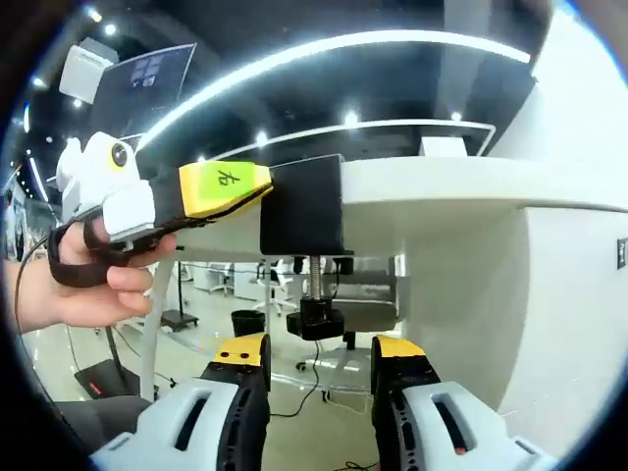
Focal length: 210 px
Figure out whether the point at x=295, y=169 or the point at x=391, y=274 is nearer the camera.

The point at x=295, y=169 sits closer.

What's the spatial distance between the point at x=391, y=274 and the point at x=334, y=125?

Straight line: 282 cm.

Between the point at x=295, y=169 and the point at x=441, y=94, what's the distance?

Roughly 330 cm.

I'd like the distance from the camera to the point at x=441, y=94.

Roughly 209 cm from the viewpoint.

